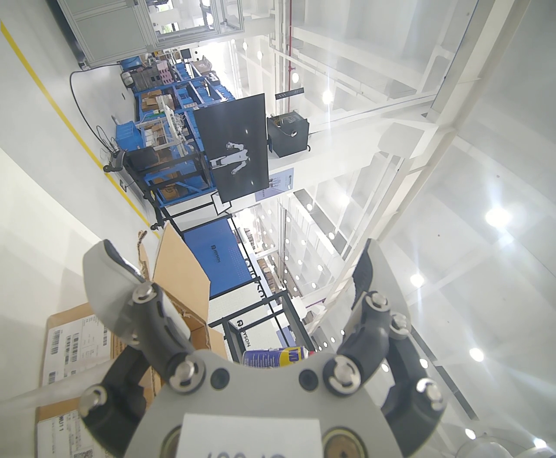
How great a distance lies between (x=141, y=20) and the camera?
6.126 ft

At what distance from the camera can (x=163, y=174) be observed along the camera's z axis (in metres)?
2.71

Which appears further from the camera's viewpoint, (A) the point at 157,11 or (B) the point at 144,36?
(A) the point at 157,11

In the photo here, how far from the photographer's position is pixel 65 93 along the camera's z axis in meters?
1.65

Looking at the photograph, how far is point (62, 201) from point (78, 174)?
1.270ft

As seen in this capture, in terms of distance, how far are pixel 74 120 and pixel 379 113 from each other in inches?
185.98

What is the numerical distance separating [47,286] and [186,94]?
5.36 meters

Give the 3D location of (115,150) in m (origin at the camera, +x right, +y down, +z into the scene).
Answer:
(-1.784, -0.977, 2.388)

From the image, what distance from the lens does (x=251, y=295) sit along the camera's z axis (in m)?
3.25

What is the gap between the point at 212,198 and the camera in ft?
10.75

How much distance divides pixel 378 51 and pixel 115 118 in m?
4.20

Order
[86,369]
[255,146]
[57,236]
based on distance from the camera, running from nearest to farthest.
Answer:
1. [86,369]
2. [57,236]
3. [255,146]

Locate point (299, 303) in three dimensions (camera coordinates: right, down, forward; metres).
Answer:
(1.151, 2.414, 7.057)

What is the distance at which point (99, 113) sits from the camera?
226.4cm

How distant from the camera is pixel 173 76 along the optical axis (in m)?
4.51

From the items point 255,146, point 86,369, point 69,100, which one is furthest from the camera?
point 255,146

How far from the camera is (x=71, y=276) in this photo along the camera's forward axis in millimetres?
360

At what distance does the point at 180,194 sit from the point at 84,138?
4.868ft

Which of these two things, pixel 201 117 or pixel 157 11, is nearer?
pixel 201 117

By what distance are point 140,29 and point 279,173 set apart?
8.354ft

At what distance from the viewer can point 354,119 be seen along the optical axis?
13.012 ft

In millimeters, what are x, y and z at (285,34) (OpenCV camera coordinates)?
(396, -3937, 3914)

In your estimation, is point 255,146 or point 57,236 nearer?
point 57,236
